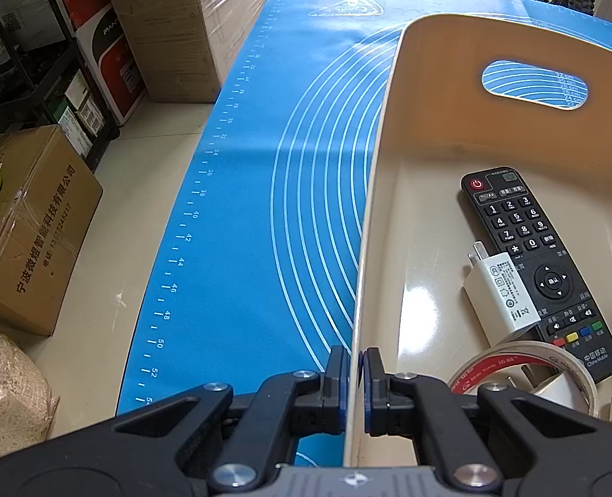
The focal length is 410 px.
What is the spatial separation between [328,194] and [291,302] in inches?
3.37

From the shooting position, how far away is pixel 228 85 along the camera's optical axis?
370mm

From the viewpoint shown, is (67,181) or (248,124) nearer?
(248,124)

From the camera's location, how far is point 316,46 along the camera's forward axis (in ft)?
1.27

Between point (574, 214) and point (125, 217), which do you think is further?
point (125, 217)

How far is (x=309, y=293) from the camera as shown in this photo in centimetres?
25.8

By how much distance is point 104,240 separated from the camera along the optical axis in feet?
2.81

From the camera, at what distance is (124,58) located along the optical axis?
0.94 meters

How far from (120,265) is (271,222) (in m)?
0.65

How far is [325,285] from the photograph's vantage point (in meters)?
0.26

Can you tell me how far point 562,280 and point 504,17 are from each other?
37.2 cm

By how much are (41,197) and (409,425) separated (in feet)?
2.79

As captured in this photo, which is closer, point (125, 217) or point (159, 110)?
point (125, 217)

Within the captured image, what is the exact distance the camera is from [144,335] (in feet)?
0.84

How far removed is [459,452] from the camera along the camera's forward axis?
0.06m

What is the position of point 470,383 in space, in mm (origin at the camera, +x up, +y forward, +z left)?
(-74, 201, -88)

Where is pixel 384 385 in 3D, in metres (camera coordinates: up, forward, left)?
(-0.035, 0.099, -0.020)

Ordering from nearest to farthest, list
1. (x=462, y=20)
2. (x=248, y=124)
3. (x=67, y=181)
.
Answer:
(x=462, y=20) < (x=248, y=124) < (x=67, y=181)

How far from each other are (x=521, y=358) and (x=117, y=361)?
730 millimetres

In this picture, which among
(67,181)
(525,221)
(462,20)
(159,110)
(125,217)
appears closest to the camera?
(462,20)

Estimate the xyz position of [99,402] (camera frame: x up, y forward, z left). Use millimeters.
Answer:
(-289, 680, 406)

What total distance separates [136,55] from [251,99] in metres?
0.79

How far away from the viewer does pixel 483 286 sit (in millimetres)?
214
